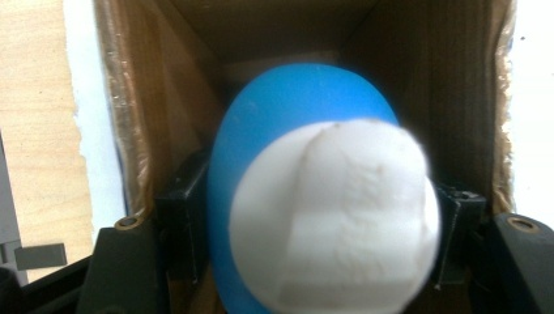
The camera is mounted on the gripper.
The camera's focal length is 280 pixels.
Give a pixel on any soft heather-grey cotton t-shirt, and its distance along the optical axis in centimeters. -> not found
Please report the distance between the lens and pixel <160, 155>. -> 7.6 cm
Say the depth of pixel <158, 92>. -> 8.9 cm
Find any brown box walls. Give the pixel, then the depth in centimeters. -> <150, 98>, 8.3 cm
